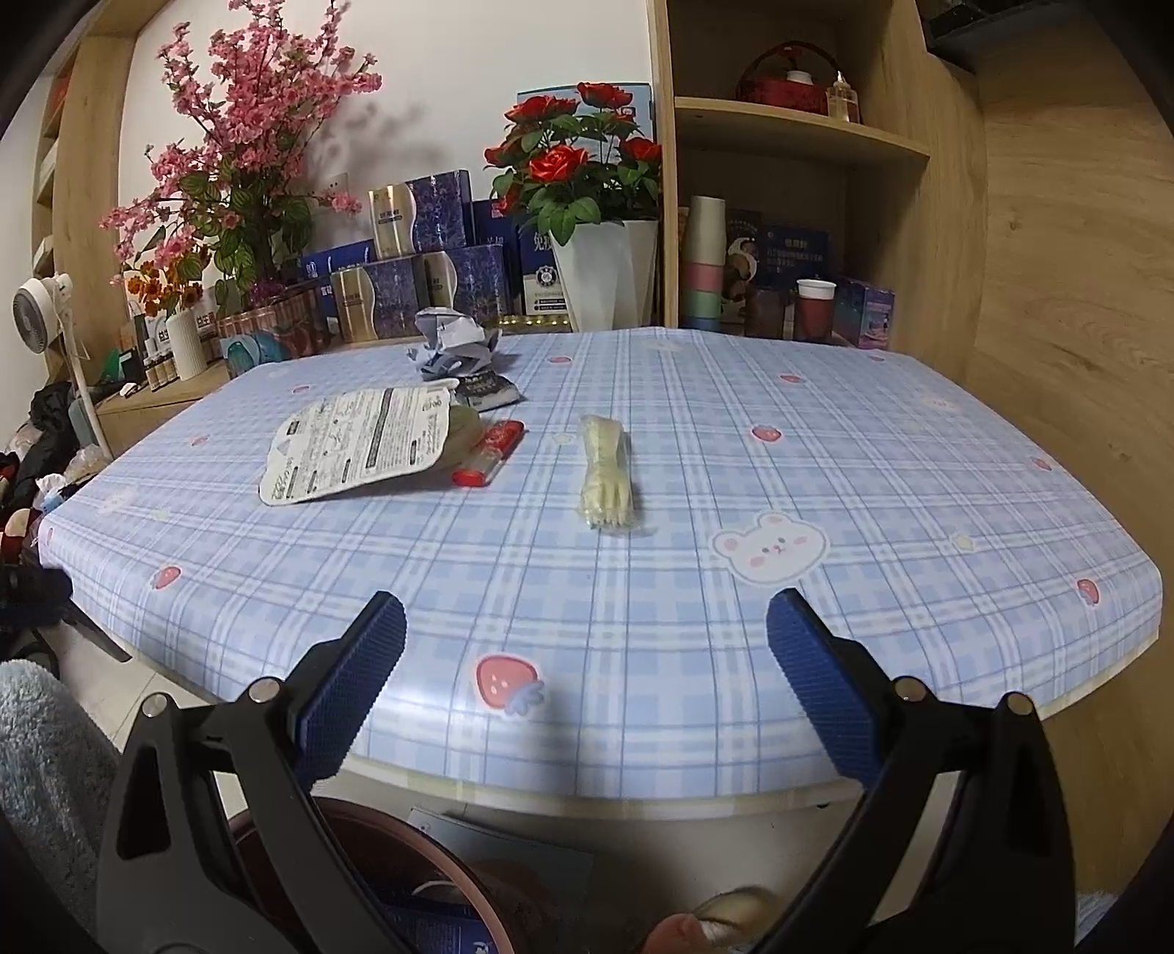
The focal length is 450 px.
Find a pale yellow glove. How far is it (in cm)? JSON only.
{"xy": [606, 474], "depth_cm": 26.2}
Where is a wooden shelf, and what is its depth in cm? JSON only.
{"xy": [793, 140], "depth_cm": 54.7}
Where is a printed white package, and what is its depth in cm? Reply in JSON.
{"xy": [360, 445], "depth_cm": 29.5}
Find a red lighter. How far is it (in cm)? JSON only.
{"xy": [489, 453], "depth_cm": 31.4}
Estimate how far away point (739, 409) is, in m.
0.39
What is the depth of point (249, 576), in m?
0.21
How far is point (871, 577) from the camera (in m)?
0.20
